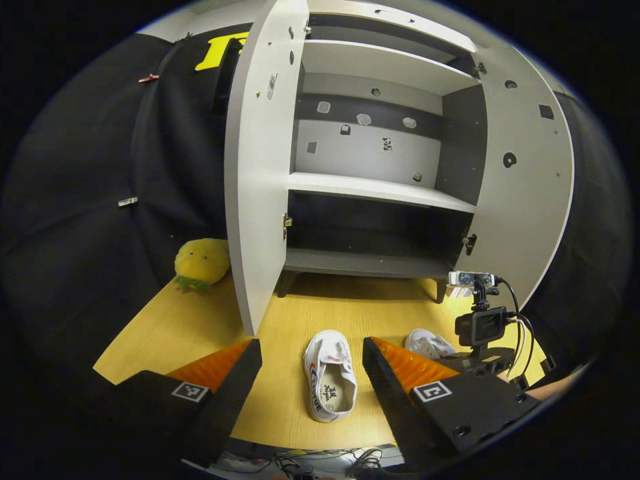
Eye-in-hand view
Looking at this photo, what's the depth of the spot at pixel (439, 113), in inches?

Roughly 21.6 inches from the viewpoint.

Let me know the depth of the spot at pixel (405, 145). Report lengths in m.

0.621 metres.

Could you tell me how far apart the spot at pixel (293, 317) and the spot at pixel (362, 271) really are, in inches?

Roughly 8.0 inches in a straight line.

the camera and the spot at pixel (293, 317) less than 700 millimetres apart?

Yes

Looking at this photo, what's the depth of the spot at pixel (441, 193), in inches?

Roughly 23.0 inches from the viewpoint.

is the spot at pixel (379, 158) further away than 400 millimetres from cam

Yes

